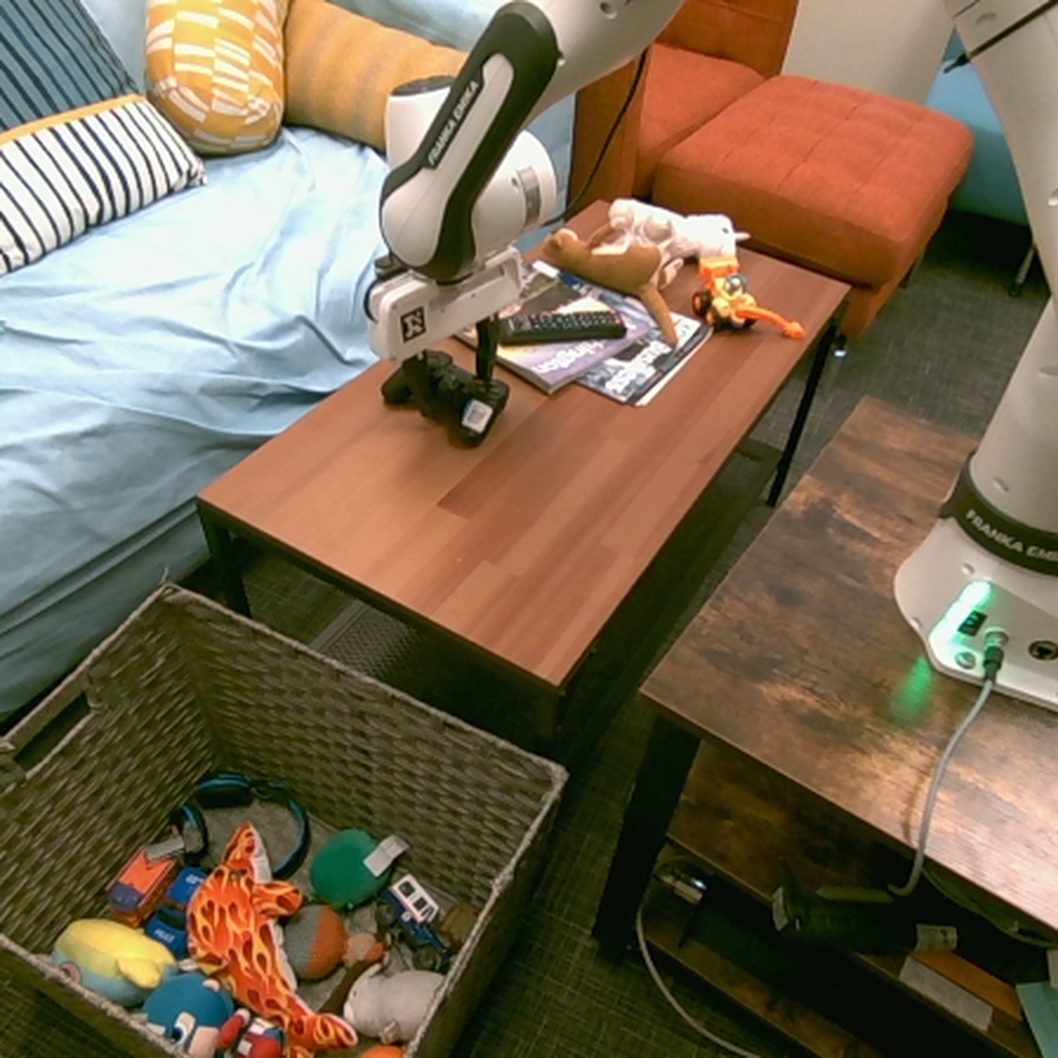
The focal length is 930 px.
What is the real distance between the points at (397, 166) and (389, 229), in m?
0.11
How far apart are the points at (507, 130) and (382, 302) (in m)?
0.28
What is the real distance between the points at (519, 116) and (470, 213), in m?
0.10
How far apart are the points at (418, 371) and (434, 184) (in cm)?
27.9
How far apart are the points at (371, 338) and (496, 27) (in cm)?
37.0
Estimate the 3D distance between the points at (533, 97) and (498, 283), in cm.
35.0
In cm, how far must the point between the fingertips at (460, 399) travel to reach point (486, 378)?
4.2
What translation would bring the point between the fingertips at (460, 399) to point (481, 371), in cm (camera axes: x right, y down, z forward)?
2.5, -3.6, 0.9
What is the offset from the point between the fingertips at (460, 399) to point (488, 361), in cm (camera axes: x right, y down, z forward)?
3.5, -4.2, -1.2
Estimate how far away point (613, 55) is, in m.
0.69
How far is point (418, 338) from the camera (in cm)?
98.3
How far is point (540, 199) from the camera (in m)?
0.85
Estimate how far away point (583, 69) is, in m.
0.68
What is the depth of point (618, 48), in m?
0.68
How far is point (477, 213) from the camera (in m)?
0.78
